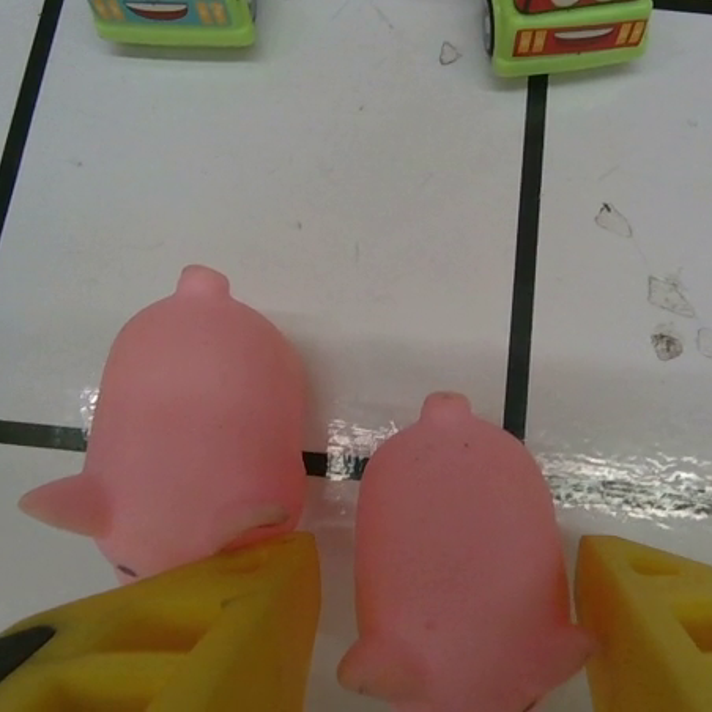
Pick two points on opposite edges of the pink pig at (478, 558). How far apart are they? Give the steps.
Physical span ≈ 2.9 cm
Edges: (356, 544), (564, 568)
Span in pixels = √((564 − 356)² + (568 − 544)²) = 209 px
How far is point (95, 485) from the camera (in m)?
0.08
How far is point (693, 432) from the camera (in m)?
0.11
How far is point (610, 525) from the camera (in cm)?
10.6
